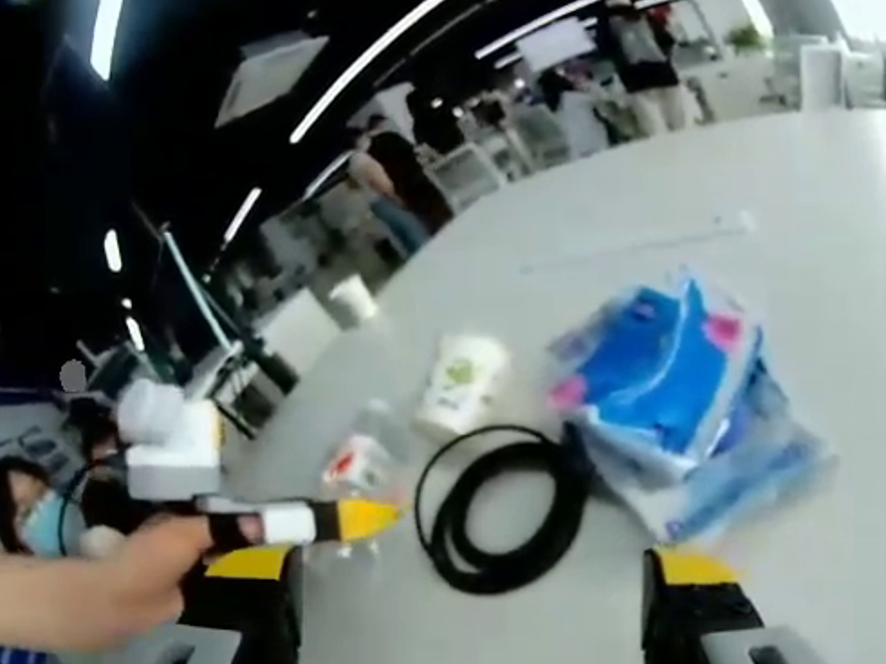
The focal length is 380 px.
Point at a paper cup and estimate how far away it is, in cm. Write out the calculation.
Position in the image: (471, 367)
Endpoints: (446, 437), (481, 335)
Span in pixels = √((481 - 446)² + (437 - 335)²) = 108 px
True span ≈ 8.5 cm
Depth = focal length · true span / span in pixels = 380 · 8.5 / 108 = 29.9 cm
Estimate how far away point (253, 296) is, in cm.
418.2
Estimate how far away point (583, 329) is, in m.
0.304
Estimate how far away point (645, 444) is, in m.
0.183
